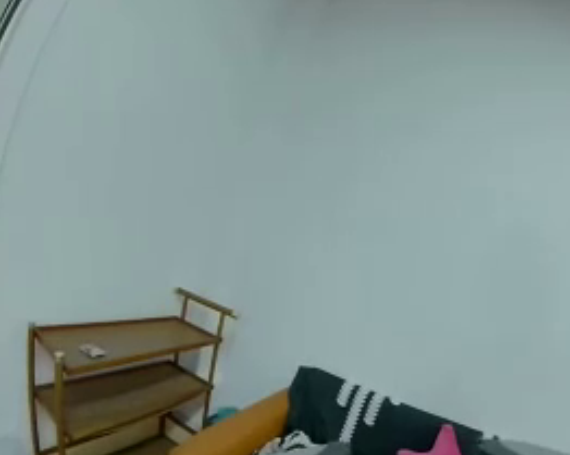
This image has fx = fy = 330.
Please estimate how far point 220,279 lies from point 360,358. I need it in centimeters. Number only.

78

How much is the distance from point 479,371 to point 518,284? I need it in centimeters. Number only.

38

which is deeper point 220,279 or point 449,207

point 220,279

